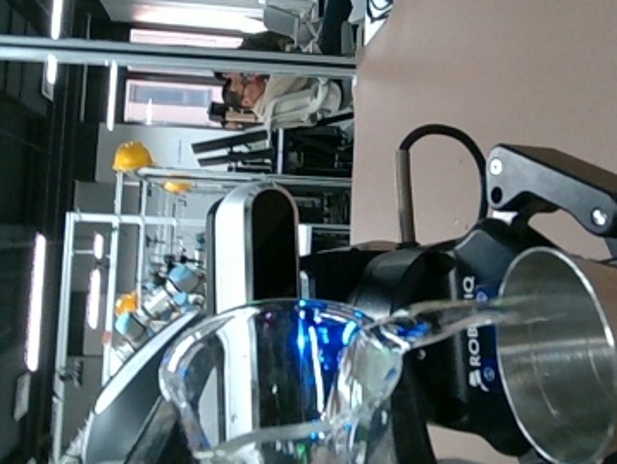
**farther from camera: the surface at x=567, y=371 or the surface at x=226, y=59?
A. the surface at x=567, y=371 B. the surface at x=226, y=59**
B

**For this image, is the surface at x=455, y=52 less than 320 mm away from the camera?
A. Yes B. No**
B

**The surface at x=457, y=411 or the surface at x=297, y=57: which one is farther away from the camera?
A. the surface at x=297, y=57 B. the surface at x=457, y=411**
A

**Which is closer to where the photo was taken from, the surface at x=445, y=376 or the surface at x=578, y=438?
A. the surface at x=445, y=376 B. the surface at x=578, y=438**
B

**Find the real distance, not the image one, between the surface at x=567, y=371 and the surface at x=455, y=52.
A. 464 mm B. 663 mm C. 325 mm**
B

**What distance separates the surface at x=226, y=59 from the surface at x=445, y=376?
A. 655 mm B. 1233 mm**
B

